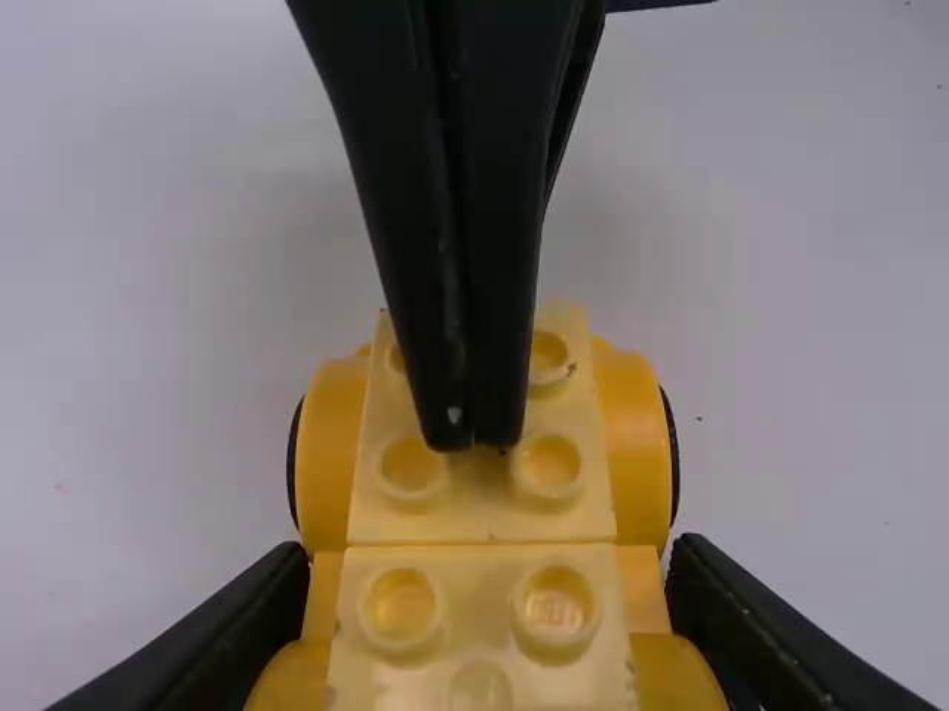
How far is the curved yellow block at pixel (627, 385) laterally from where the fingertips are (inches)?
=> Right 0.8 inches
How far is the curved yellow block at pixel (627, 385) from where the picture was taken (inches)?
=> Roughly 3.3 inches
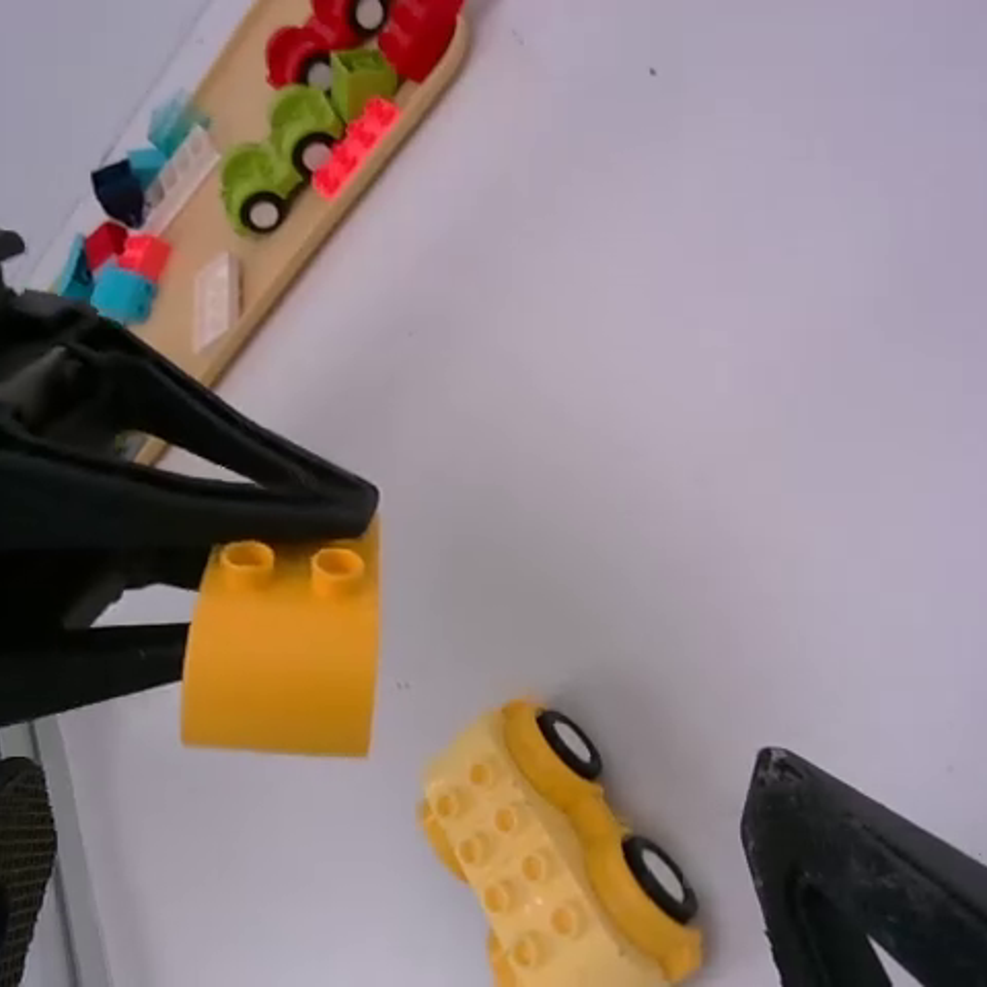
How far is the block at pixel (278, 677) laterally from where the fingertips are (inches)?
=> Left 0.8 inches
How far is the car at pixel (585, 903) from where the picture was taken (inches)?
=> Roughly 8.7 inches
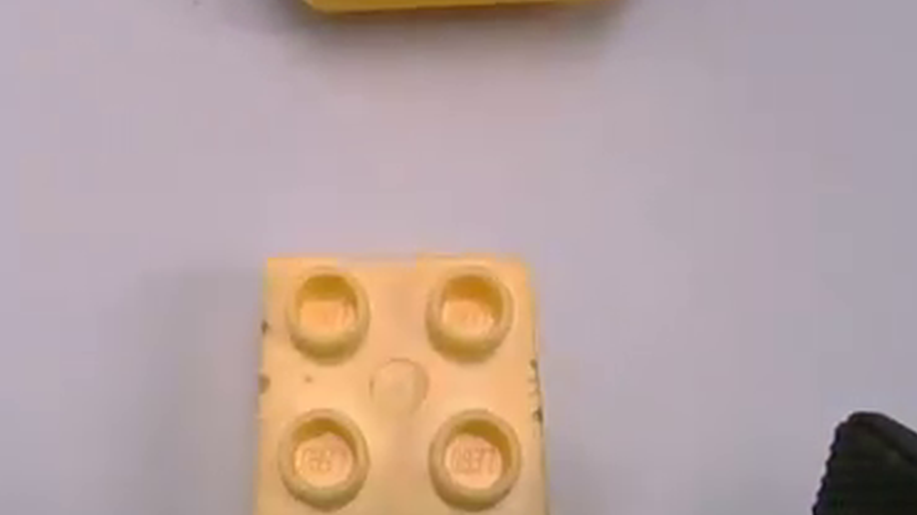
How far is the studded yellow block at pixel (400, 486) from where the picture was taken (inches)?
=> Roughly 3.9 inches
